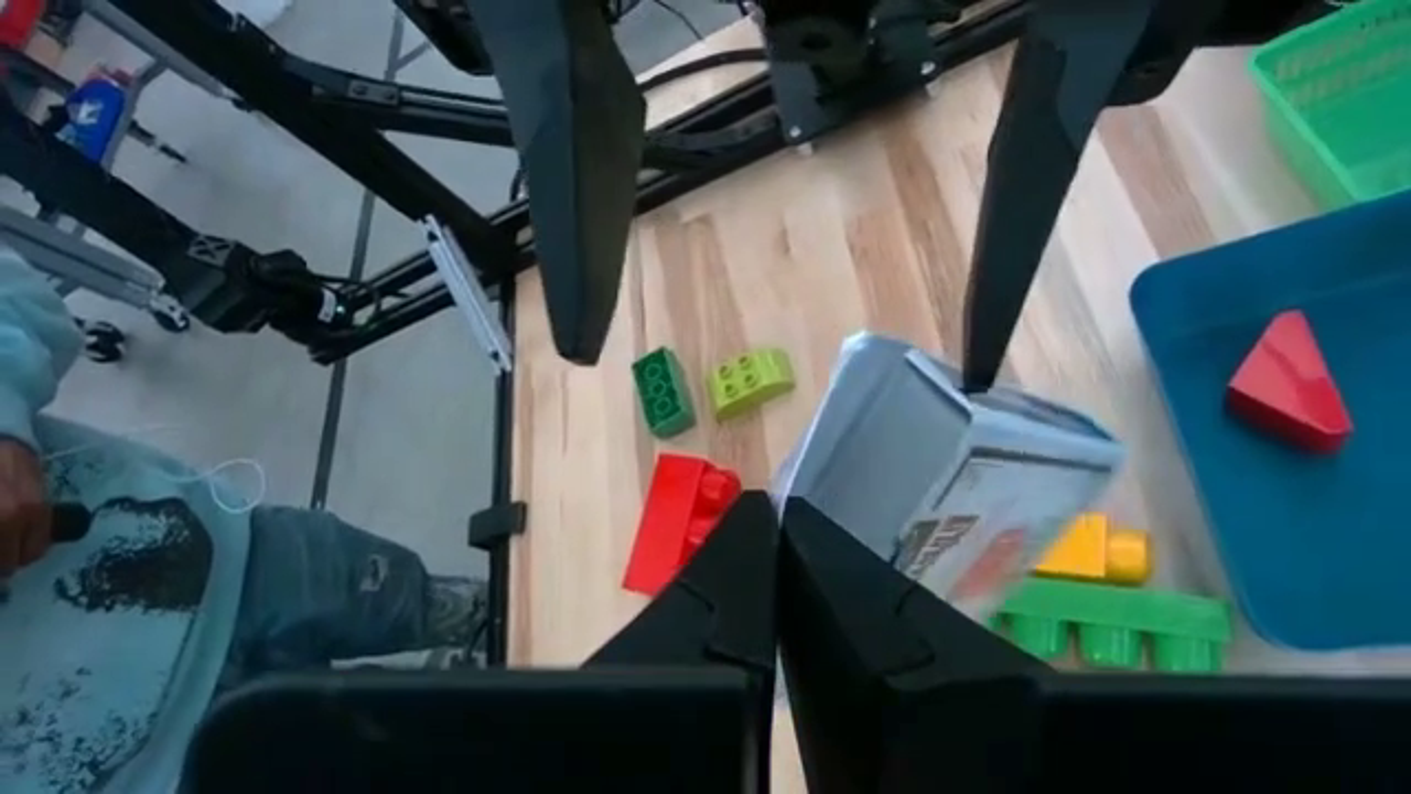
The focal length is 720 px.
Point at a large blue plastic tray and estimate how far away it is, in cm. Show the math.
Position in the image: (1306, 510)
Edge pixels: (1271, 232), (1271, 640)
Size in the image = 640 - 232 = 408 px
Real size: about 19.5 cm
Depth = focal length * real size / size in the image = 720 * 19.5 / 408 = 34.4 cm
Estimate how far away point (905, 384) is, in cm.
11.6
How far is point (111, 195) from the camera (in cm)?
60.4
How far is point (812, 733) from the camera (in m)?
0.080
